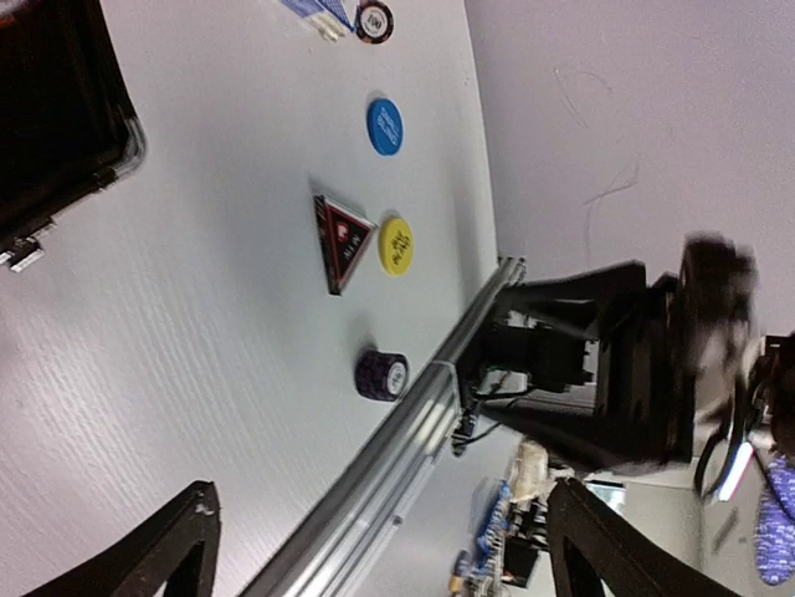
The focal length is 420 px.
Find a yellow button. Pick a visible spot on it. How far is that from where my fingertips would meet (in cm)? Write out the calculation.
Where the fingertips would meet: pixel (384, 510), depth ≈ 9.3 cm
Yellow button: pixel (395, 243), depth ≈ 36.3 cm
Forward = object depth - fingertip depth = 36.3 - 9.3 = 27.0 cm
Right of the fingertips ≈ 0.9 cm
Down from the fingertips ≈ -9.5 cm
Straight-line distance = √(forward² + right² + down²) = √(27.0² + 0.9² + (-9.5)²) = 28.6 cm
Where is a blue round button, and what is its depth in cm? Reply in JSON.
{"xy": [385, 123], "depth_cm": 33.7}
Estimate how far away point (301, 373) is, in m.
0.28
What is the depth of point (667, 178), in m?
0.51
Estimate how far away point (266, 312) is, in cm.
24.6
